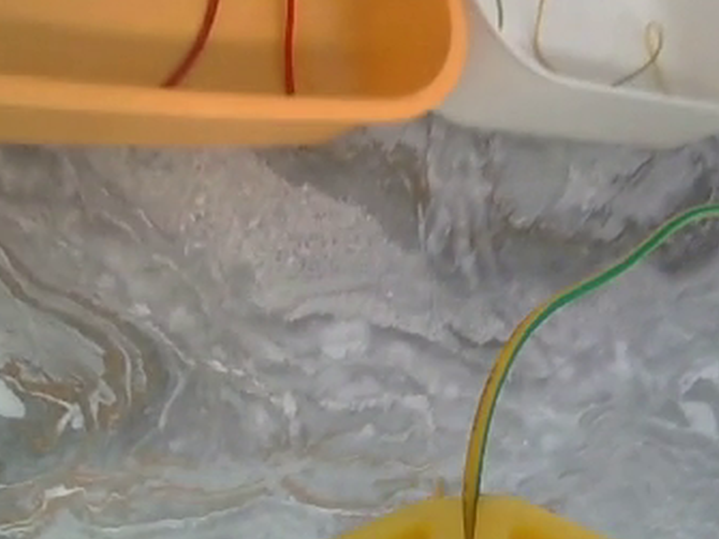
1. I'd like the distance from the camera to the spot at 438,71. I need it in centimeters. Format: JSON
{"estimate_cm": 31.2}
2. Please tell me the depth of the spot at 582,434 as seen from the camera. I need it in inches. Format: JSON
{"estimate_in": 16.0}
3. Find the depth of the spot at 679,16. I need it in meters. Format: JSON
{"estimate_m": 0.519}
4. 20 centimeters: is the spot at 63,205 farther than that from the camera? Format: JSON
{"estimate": true}
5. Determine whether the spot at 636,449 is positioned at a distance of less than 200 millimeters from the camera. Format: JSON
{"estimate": false}
